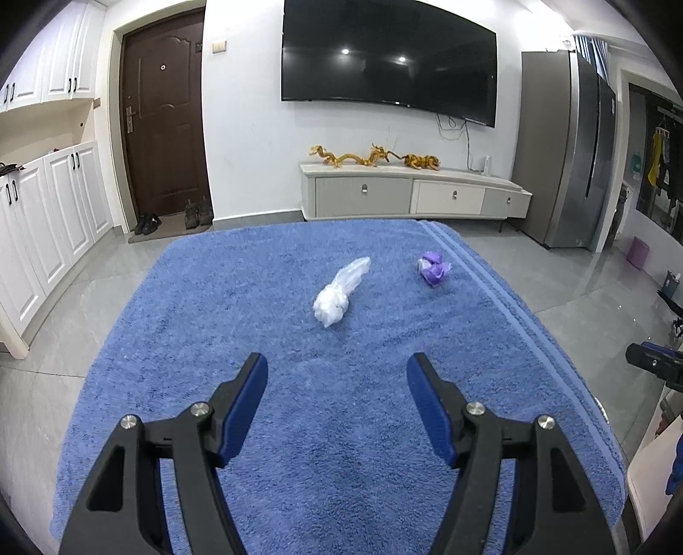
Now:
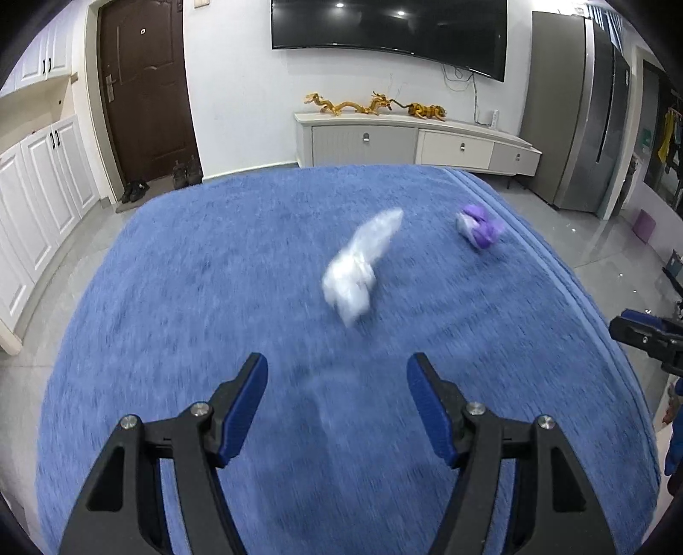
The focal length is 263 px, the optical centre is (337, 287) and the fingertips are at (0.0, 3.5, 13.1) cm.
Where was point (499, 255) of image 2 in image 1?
[450, 289]
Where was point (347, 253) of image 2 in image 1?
[330, 286]
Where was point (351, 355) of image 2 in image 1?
[329, 349]
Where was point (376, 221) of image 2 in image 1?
[351, 266]
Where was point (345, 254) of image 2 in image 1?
[329, 287]
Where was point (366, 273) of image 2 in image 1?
[342, 300]
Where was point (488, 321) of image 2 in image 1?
[430, 334]
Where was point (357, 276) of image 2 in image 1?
[335, 301]
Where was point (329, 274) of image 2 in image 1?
[317, 299]
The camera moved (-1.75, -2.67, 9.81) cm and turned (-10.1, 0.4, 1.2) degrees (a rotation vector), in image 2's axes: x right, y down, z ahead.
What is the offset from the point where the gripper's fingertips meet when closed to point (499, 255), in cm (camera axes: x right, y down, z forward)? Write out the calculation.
Same point in image 1: (450, 289)
Lens distortion: too large to triangulate
Estimated depth ~ 24.0 cm
Right of the camera ~ 17.2 cm
Down from the camera ~ -3.4 cm
Offset = (right, down, depth) - fingertips = (17.2, -3.4, 24.0) - (0.0, 3.5, 13.1) = (17.2, -6.9, 10.9) cm
Is that point where the fingertips would close? no
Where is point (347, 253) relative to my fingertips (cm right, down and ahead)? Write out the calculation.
Same point in image 1: (330, 286)
Lens distortion: small
Corrected for the turn = (330, 286) rotated by (10.1, -0.4, -1.2) degrees = (328, 239)
Disparity in x = 328 - 347 = -19 px
Pixels from centre = 328 - 337 = -9 px
Depth = (focal length * move right - pixels from centre * move ahead) / disparity = (263 * (-1.75) - (-9) * 9.81) / (-19) = (-460.25 - (-88.29)) / (-19) = -371.96 / (-19) = 19.6 cm
Right of the camera = (x - centre x) * depth / focal length = (347 - 337) * 19.6 / 263 = 0.7 cm
Down from the camera = (y - centre y) * depth / focal length = (253 - 287) * 19.6 / 263 = -2.5 cm
Offset = (right, down, depth) - fingertips = (0.7, -2.5, 19.6) - (0.0, 3.5, 13.1) = (0.7, -6.0, 6.5) cm
Is that point where the fingertips would close? no
